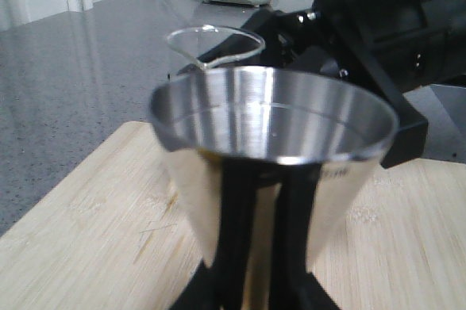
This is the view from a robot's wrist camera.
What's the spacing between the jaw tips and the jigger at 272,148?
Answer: Around 4.3 centimeters.
